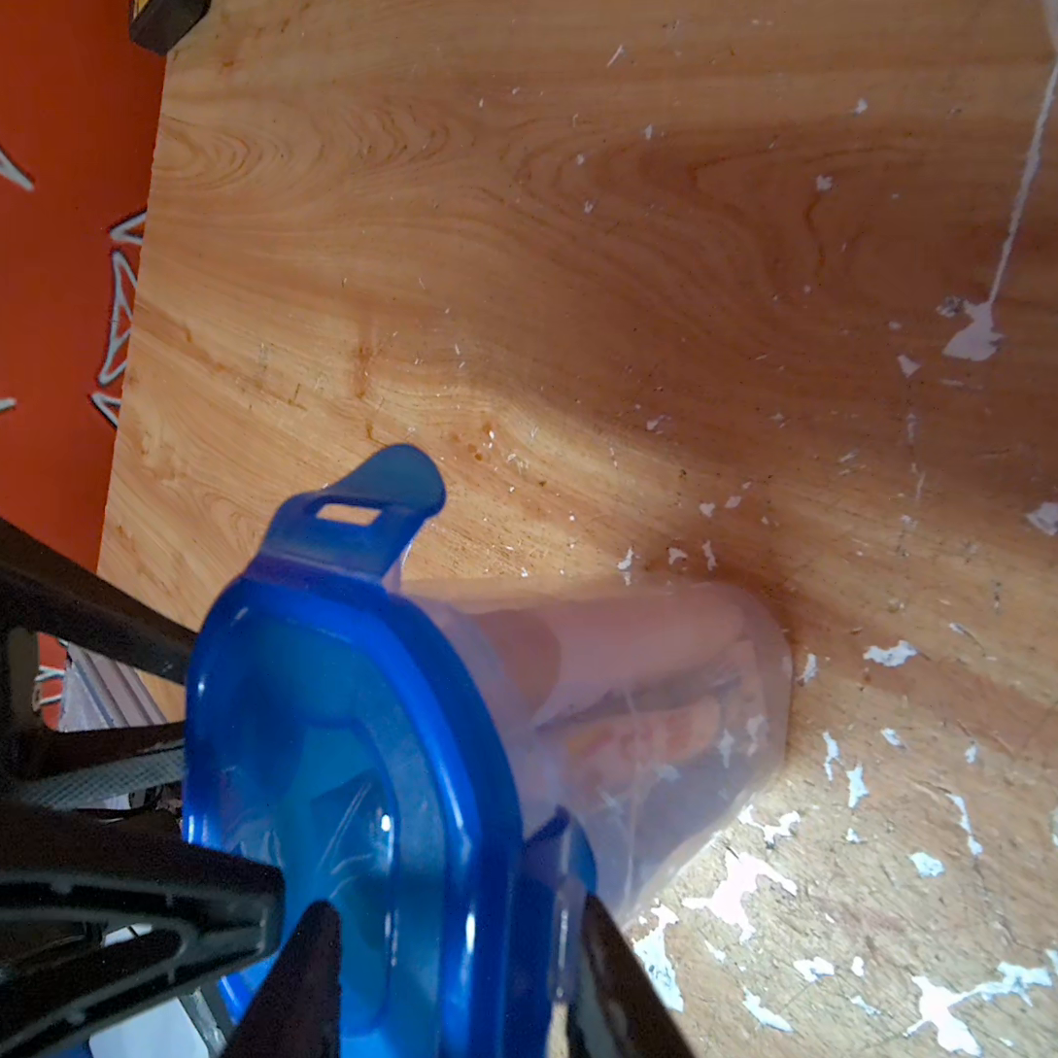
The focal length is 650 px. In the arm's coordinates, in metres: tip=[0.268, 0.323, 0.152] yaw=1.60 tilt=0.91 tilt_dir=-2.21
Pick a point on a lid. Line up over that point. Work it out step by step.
Lid: at (420, 857)
Spot straight below the gripper: (459, 934)
Gap right in the picture ≈ -0.002 m
Gap up in the picture ≈ 0.011 m
Picture right, in the arm's axes = (cos(yaw), sin(yaw)) = (cos(1.60), sin(1.60)) = (-0.029, 1.000)
Picture up, in the arm's axes = (-sin(yaw), cos(yaw)) = (-1.000, -0.029)
Move = gap right * picture right + gap up * picture up = -0.002 * (-0.029, 1.000) + 0.011 * (-1.000, -0.029) = (-0.011, -0.002) m
New position = tip + move = (0.268, 0.323) + (-0.011, -0.002) = (0.257, 0.321) m
Length of the move = sqrt((-0.011)^2 + (-0.002)^2) = 0.011 m
Lined up before the move (within 0.02 m)? 0.011 < 0.02, so yes
